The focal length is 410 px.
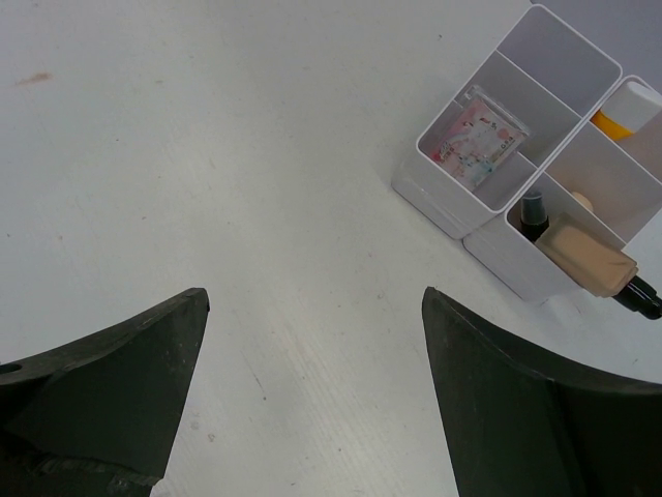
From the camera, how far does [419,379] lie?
1.160 ft

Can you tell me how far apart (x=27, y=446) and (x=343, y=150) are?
14.92 inches

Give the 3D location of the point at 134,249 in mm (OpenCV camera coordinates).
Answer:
(-166, -5, 341)

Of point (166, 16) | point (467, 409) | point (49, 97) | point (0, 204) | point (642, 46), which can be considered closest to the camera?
point (467, 409)

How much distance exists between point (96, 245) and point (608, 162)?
1.439 ft

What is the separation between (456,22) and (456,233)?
0.296 m

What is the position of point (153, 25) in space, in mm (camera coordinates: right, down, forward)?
(-184, -237, 415)

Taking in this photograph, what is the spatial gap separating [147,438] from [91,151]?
1.103ft

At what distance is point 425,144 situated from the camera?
0.361m

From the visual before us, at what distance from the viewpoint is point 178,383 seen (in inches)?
4.90

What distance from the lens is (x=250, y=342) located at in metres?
0.335

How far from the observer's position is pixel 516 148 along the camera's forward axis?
32.4 cm

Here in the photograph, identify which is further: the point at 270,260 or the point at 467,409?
the point at 270,260

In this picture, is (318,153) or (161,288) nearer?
(161,288)

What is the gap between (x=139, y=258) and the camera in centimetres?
33.9

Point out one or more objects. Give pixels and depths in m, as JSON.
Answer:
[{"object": "white box", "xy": [440, 207], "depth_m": 0.379}]

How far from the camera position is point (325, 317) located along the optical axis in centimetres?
35.4

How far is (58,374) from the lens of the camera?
2.86 inches
